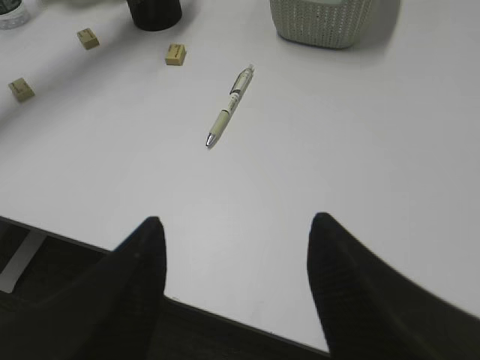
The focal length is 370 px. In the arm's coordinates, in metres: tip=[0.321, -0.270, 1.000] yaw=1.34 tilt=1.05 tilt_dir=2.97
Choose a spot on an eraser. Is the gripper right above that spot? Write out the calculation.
Eraser: pixel (175, 56)
Where the gripper would land: (262, 352)
Gap right in the picture ≈ -0.097 m
Gap up in the picture ≈ 0.365 m
Picture right, in the arm's axes = (cos(yaw), sin(yaw)) = (cos(1.34), sin(1.34)) = (0.229, 0.973)
Picture up, in the arm's axes = (-sin(yaw), cos(yaw)) = (-0.973, 0.229)
Move = gap right × picture right + gap up × picture up = -0.097 × (0.229, 0.973) + 0.365 × (-0.973, 0.229) = (-0.377, -0.011) m
Goal = tip + move = (0.321, -0.270) + (-0.377, -0.011) = (-0.056, -0.281) m
Length of the move = √((-0.377)² + (-0.011)²) = 0.377 m
Lined up (within 0.02 m)? 0.377 ≥ 0.02, so no
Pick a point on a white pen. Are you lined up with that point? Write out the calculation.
White pen: pixel (244, 79)
Where the gripper would land: (262, 352)
Gap right in the picture ≈ -0.006 m
Gap up in the picture ≈ 0.319 m
Picture right, in the arm's axes = (cos(yaw), sin(yaw)) = (cos(1.34), sin(1.34)) = (0.229, 0.973)
Picture up, in the arm's axes = (-sin(yaw), cos(yaw)) = (-0.973, 0.229)
Move = gap right × picture right + gap up × picture up = -0.006 × (0.229, 0.973) + 0.319 × (-0.973, 0.229) = (-0.312, 0.067) m
Goal = tip + move = (0.321, -0.270) + (-0.312, 0.067) = (0.009, -0.203) m
Length of the move = √((-0.312)² + 0.067²) = 0.319 m
Lined up (within 0.02 m)? 0.319 ≥ 0.02, so no
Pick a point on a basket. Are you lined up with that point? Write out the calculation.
Basket: pixel (334, 24)
Where the gripper would land: (262, 352)
Gap right in the picture ≈ 0.111 m
Gap up in the picture ≈ 0.361 m
Picture right, in the arm's axes = (cos(yaw), sin(yaw)) = (cos(1.34), sin(1.34)) = (0.229, 0.973)
Picture up, in the arm's axes = (-sin(yaw), cos(yaw)) = (-0.973, 0.229)
Move = gap right × picture right + gap up × picture up = 0.111 × (0.229, 0.973) + 0.361 × (-0.973, 0.229) = (-0.326, 0.191) m
Goal = tip + move = (0.321, -0.270) + (-0.326, 0.191) = (-0.005, -0.079) m
Length of the move = √((-0.326)² + 0.191²) = 0.378 m
Lined up (within 0.02 m)? 0.378 ≥ 0.02, so no
